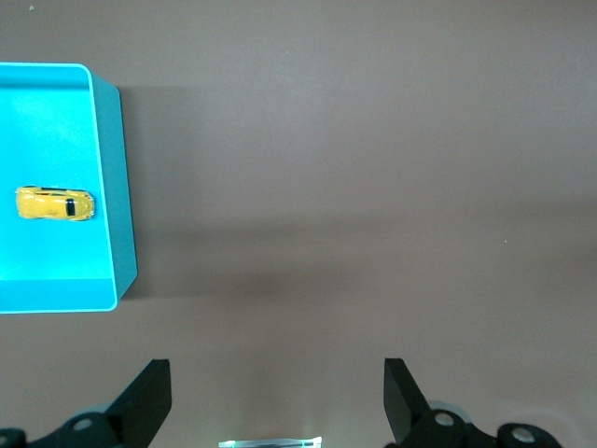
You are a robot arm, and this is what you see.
Let's figure out how wide the yellow beetle car is. I need it in cm.
Answer:
~4.5 centimeters.
